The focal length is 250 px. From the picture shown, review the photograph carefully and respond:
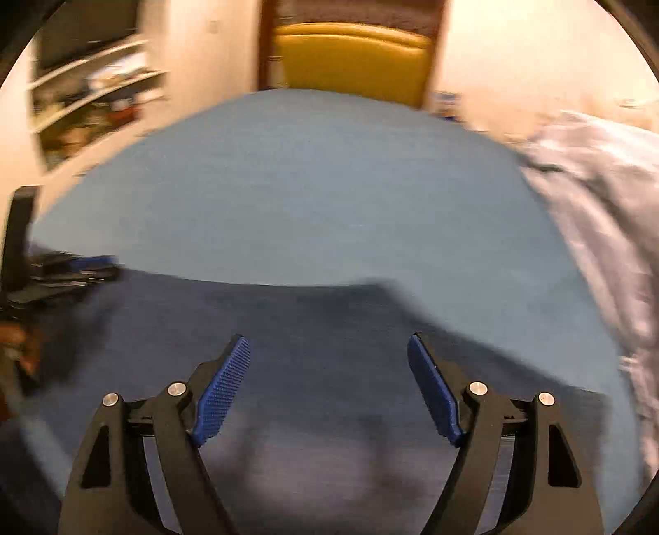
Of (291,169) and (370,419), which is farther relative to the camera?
(291,169)

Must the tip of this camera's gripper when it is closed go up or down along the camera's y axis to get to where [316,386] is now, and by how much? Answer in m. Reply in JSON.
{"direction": "down", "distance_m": 0.054}

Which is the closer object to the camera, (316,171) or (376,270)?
(376,270)

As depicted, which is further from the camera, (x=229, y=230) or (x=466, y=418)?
(x=229, y=230)

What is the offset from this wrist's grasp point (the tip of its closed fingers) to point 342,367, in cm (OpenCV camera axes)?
(0.7, 4.2, 7.1)

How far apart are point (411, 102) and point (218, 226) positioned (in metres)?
1.41

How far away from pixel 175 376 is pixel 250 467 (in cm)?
9.9

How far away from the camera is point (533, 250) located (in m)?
0.39

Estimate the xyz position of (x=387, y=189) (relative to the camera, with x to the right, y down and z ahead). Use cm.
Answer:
(10.1, -15.2, 43.9)

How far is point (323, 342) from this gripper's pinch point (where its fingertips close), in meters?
0.09

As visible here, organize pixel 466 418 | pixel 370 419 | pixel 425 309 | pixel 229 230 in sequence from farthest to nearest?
pixel 229 230, pixel 425 309, pixel 370 419, pixel 466 418

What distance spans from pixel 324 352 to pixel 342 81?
1495 millimetres

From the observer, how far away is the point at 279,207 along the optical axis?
36.4 cm

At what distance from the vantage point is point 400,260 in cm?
31.7

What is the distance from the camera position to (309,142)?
1.838ft

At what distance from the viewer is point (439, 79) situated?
1.41 m

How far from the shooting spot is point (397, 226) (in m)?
0.37

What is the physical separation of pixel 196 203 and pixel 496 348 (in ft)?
1.53

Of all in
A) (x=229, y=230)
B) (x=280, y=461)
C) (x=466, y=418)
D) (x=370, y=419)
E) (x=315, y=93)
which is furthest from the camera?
(x=315, y=93)

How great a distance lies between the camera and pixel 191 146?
523mm

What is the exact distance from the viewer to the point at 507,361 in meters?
0.21

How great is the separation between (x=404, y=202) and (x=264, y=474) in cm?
42.4

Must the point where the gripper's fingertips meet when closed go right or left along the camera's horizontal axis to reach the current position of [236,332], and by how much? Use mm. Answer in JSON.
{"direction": "left", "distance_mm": 86}

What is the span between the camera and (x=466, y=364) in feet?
0.69

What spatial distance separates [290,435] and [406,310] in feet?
0.57

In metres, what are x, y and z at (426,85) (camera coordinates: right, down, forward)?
(0.653, -1.295, 1.314)

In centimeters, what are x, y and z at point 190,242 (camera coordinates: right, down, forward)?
(-18.6, -4.0, 29.7)
